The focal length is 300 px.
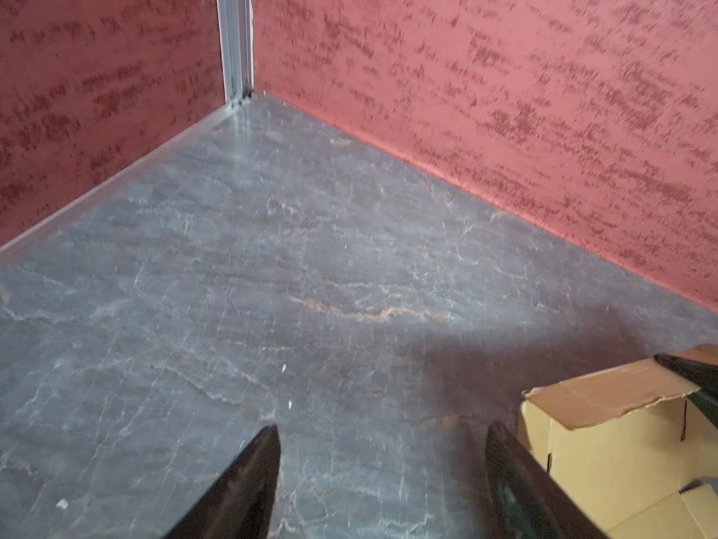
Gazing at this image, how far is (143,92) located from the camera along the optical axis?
395mm

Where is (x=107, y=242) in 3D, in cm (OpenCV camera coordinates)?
(-23.0, -2.3, 30.0)

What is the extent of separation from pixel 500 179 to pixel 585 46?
0.618ft

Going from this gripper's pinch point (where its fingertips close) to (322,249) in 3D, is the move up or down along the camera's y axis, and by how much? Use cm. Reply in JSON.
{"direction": "up", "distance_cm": 7.2}

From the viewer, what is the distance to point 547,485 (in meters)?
0.066

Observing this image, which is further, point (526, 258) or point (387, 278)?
point (526, 258)

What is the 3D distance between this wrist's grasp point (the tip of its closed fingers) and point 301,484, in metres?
0.170

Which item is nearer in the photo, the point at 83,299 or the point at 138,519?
the point at 138,519

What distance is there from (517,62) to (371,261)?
311 mm

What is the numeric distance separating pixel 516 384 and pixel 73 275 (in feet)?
1.397

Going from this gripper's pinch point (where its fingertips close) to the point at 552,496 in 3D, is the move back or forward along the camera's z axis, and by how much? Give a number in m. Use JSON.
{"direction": "back", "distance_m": 0.032}

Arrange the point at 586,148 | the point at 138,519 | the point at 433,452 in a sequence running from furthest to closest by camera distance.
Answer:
1. the point at 586,148
2. the point at 433,452
3. the point at 138,519

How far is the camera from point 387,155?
1.641 ft

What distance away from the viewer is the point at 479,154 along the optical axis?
47.8 cm

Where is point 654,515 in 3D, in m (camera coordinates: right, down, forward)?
(0.274, 0.213, 0.261)

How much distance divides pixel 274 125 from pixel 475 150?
1.033 feet

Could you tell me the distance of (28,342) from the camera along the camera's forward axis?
9.52 inches

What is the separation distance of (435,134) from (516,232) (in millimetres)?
197

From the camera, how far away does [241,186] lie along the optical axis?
38.1 cm

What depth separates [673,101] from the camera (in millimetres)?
344

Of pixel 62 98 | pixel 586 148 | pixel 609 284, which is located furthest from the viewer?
pixel 609 284

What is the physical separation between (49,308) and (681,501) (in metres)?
0.586

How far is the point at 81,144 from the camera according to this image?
0.352 meters

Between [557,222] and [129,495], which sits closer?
[129,495]

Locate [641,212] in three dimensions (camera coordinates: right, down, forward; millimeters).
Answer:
(445, -84, 443)

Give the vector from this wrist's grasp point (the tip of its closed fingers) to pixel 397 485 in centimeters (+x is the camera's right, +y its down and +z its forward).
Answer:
(2.4, 10.9, 14.4)

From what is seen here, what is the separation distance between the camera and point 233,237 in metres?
0.336
